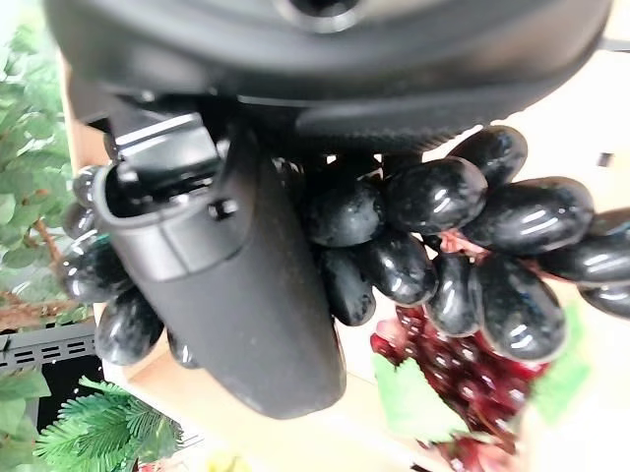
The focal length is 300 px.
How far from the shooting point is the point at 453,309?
0.09m

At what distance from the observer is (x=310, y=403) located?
92 mm

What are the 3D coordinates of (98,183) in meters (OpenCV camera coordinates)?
(-0.043, -0.012, 0.059)

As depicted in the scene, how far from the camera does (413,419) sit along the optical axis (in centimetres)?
22.7

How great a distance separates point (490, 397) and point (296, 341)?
19.8 centimetres

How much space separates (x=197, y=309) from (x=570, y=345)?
0.21 m

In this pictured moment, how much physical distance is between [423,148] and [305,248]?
3.8 centimetres

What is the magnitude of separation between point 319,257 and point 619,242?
7.8cm

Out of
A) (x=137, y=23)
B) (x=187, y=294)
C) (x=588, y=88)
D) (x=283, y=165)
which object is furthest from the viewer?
(x=588, y=88)

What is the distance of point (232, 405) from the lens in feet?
0.93

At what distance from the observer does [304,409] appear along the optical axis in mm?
94

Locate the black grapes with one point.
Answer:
(442, 236)

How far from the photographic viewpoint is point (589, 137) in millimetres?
178

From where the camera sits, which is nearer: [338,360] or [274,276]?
[274,276]

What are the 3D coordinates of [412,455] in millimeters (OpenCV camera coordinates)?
(83, 176, 249)

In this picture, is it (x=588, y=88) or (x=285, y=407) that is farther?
(x=588, y=88)

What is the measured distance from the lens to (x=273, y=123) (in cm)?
6.1

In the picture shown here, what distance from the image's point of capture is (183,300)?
61 millimetres
